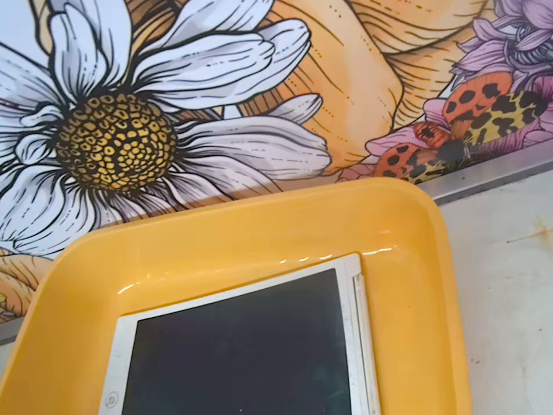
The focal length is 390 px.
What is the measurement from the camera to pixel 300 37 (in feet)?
0.887

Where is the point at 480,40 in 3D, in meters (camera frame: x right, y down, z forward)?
(0.147, -0.109, 0.274)

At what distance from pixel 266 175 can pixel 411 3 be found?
0.563 ft

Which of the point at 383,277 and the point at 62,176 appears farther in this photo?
the point at 62,176

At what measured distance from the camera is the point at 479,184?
0.325m

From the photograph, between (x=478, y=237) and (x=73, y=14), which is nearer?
(x=73, y=14)

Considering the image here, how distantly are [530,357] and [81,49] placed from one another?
0.346m

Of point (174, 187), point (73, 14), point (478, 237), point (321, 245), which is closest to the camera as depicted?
point (73, 14)

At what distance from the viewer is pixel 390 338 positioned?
27.8cm

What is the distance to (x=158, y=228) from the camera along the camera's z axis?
14.12 inches

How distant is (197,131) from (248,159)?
0.046 meters

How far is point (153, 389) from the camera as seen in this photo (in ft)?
1.140

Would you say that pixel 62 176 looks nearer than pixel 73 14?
No

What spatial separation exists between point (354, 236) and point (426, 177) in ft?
0.359

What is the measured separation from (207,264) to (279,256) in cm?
7.2

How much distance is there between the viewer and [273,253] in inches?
13.90

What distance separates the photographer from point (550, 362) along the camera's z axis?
0.226m

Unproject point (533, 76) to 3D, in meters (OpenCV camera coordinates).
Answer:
(0.205, -0.096, 0.296)

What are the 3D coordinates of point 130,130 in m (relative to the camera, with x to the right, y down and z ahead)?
(-0.107, -0.051, 0.324)

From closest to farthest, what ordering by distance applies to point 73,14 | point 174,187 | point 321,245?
point 73,14 → point 321,245 → point 174,187

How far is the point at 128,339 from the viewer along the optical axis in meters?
0.394

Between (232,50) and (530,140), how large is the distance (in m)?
0.276

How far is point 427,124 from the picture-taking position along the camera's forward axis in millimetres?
327
